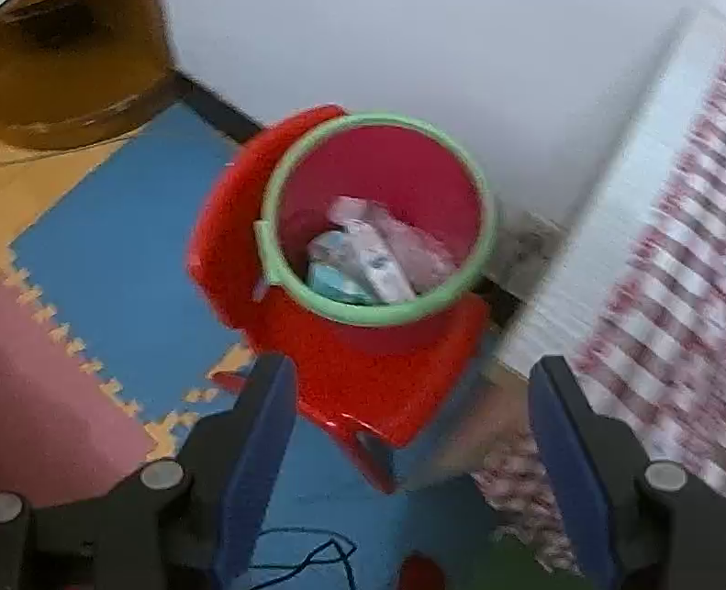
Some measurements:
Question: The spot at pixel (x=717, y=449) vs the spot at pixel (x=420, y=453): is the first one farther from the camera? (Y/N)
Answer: N

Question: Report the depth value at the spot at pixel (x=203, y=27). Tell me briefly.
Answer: Depth: 93 cm.

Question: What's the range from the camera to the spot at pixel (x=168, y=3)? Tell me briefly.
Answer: Maybe 94 cm.

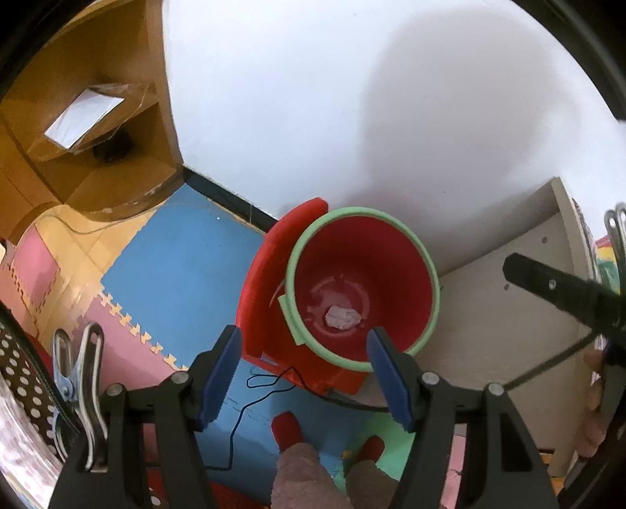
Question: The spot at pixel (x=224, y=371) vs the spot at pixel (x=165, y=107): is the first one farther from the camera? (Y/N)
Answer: N

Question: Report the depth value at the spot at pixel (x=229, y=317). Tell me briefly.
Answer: Depth: 74 cm.

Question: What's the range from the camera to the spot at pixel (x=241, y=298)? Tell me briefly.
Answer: Maybe 30 cm.

